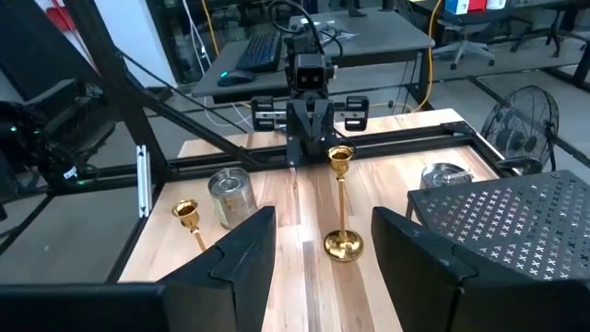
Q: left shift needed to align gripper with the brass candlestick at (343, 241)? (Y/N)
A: N
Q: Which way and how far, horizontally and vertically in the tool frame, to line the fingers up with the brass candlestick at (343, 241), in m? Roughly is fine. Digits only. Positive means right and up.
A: 0.06, -0.24
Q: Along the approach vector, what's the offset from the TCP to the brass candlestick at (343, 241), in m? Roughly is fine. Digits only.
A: 0.33
